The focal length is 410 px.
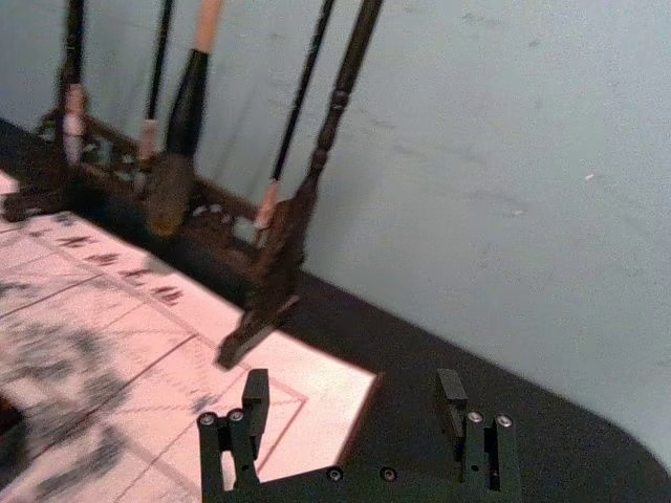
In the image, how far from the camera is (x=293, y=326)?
37.2 centimetres

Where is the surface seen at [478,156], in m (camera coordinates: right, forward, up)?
(0.131, 0.371, 0.086)

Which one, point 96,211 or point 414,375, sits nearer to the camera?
point 414,375

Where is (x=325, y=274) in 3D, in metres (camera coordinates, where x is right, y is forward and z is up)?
(-0.008, 0.458, -0.025)

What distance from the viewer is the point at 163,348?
30.0cm

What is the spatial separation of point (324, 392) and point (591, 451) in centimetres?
24.5

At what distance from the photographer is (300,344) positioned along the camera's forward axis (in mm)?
353

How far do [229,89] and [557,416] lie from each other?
1.501ft

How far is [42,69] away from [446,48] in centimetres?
48.7

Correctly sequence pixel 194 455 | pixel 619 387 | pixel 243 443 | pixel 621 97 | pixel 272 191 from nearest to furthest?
pixel 243 443 < pixel 194 455 < pixel 272 191 < pixel 621 97 < pixel 619 387

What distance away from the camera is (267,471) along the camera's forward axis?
0.811 ft

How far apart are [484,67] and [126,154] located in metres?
0.319

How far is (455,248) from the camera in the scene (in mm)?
402

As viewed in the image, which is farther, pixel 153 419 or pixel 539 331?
pixel 539 331

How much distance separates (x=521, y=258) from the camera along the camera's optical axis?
0.384 meters

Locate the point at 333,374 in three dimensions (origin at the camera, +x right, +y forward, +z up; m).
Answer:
(0.001, 0.334, -0.100)

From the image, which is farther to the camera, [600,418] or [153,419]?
[600,418]

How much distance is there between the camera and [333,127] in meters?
0.267

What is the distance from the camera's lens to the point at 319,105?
408 mm

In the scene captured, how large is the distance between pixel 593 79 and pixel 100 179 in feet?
1.409

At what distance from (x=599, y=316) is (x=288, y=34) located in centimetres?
39.6

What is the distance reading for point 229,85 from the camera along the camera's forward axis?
433 mm

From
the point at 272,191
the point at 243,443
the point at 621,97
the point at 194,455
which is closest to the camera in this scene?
the point at 243,443
